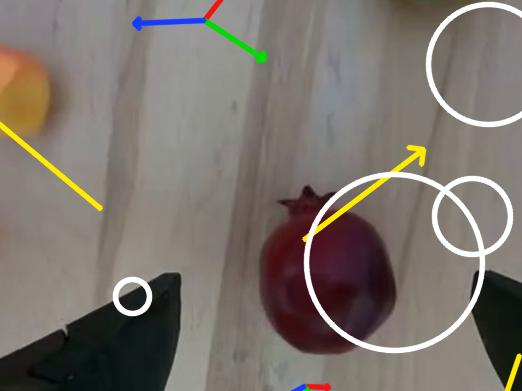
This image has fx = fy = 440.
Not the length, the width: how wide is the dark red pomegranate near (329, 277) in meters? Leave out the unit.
0.042
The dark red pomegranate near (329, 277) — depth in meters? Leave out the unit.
0.130
